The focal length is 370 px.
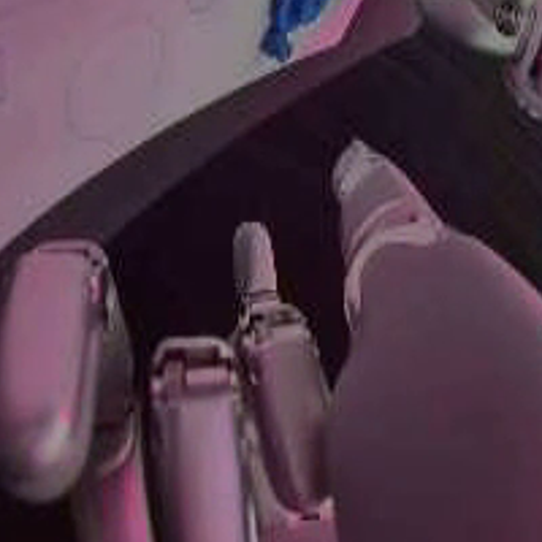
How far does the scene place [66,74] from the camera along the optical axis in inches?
6.13

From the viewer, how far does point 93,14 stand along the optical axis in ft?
0.478

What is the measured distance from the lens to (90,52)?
0.525 feet

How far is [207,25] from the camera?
8.52 inches

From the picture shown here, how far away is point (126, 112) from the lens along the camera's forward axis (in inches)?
8.34

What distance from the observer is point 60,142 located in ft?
0.595

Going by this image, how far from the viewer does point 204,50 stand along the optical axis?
23.3cm

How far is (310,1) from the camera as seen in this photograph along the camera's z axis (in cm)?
25.5

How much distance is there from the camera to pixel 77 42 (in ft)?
0.487
